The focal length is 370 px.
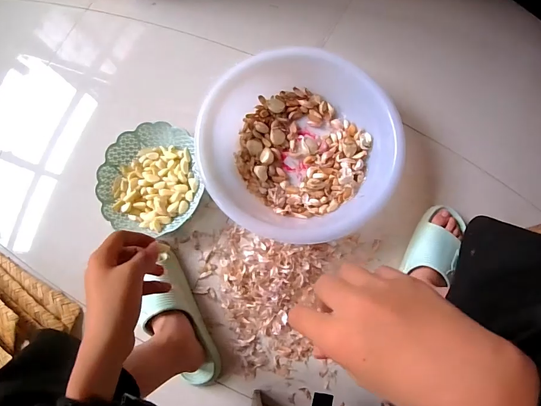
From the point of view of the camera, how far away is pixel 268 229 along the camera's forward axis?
0.61 metres

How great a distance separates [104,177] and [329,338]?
0.58 meters

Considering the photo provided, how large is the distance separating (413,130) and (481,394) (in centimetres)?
59.9

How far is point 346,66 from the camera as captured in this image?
0.56 metres

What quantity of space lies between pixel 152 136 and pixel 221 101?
0.15 metres

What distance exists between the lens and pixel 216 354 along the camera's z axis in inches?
23.22

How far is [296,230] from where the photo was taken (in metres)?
0.62

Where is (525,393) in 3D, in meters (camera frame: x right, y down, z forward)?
(0.128, 0.090, 0.130)

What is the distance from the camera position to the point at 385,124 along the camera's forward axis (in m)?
0.59

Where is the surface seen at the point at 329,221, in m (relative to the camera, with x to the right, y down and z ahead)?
(0.099, 0.031, 0.612)

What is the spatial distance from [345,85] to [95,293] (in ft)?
1.69

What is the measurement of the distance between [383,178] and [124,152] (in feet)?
1.54

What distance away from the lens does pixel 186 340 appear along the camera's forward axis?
1.774ft

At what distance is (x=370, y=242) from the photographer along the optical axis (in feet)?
2.08

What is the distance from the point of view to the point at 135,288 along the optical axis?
10.85 inches

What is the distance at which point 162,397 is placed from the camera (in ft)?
1.94

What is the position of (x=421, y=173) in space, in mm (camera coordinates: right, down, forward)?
(280, -61, 643)
